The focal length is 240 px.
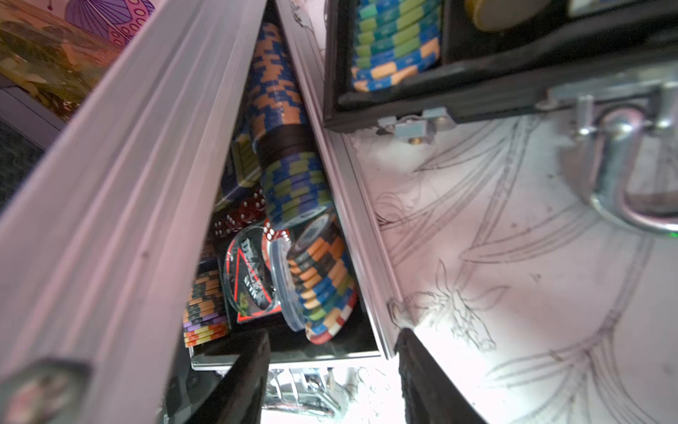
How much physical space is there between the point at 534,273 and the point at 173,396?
0.28 metres

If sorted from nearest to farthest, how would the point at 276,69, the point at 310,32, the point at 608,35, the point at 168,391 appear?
1. the point at 608,35
2. the point at 276,69
3. the point at 310,32
4. the point at 168,391

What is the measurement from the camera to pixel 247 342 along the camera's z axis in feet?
0.59

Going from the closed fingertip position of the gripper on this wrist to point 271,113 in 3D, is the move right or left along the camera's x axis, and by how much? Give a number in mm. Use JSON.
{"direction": "left", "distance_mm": 35}

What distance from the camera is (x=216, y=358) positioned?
0.591 feet

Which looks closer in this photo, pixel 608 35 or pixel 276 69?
pixel 608 35

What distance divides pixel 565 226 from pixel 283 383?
0.663 ft

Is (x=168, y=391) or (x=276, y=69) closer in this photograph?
(x=276, y=69)

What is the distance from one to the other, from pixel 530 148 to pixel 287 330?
0.16 meters

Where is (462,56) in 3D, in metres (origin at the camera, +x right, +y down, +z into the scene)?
(0.051, -0.056, 0.094)

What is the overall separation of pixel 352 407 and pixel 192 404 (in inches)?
6.50

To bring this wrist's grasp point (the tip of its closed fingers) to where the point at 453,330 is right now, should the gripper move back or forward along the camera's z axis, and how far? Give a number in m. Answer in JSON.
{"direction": "forward", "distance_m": 0.018}

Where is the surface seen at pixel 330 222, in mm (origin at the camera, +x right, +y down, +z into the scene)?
(-1, 7, 126)

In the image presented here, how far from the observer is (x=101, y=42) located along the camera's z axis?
1.262 ft

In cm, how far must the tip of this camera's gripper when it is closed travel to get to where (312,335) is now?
3.2

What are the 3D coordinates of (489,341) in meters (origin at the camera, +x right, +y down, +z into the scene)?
(0.069, 0.055, 0.105)

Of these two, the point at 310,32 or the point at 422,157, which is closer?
the point at 422,157

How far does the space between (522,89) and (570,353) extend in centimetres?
9.1

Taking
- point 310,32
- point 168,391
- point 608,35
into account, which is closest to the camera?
point 608,35

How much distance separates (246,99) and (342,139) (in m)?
0.06

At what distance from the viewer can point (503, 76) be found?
0.257 ft

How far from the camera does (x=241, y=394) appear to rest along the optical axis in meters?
0.07

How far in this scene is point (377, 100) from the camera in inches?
4.04

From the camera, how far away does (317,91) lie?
0.14 meters

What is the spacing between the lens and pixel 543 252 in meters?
0.09

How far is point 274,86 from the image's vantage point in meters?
0.14

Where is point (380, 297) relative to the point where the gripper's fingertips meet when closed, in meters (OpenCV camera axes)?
(0.021, -0.012, 0.015)
